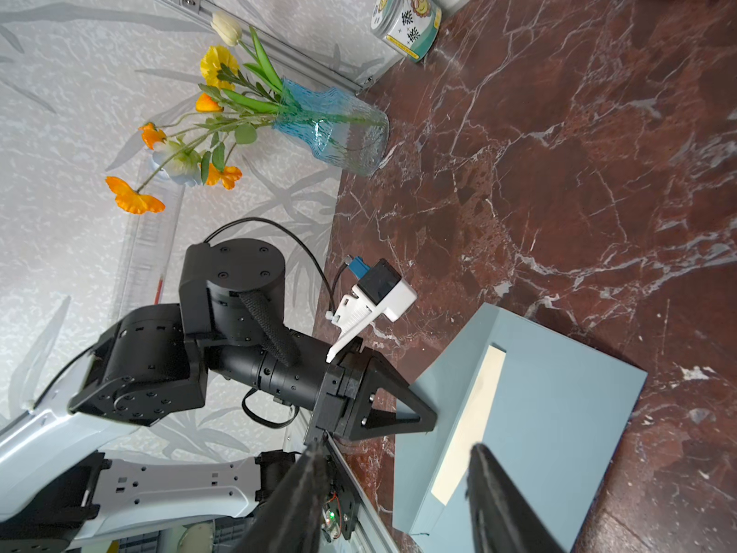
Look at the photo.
### Looking at the image, is the paper located at column 476, row 413 situated on the gripper's left or right?
Right.

### How far forward must the end effector still travel before its fingertips come level with the paper located at column 476, row 413? Use centimeters.
Roughly 13.2 centimetres.

